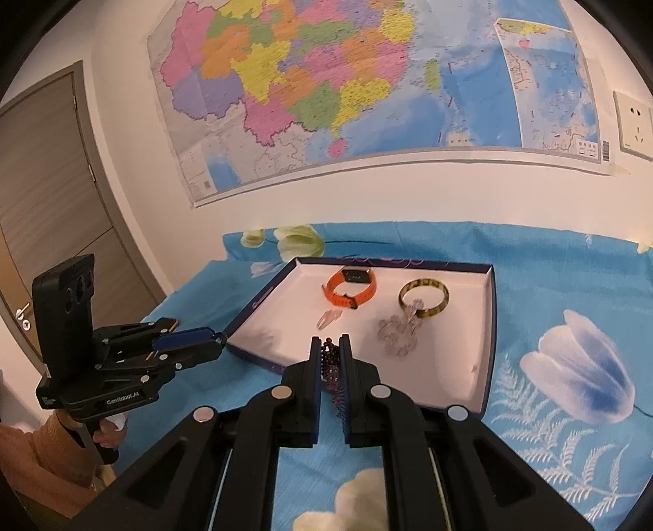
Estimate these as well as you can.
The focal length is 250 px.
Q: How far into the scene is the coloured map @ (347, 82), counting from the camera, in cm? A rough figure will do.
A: about 28 cm
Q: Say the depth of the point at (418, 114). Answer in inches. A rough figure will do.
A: about 10 in
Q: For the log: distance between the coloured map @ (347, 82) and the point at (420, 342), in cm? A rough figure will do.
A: about 36 cm
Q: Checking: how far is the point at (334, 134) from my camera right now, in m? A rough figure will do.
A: about 0.34 m
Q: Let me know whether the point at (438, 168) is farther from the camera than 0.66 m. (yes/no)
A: no
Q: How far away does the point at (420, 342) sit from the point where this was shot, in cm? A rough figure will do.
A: about 24 cm
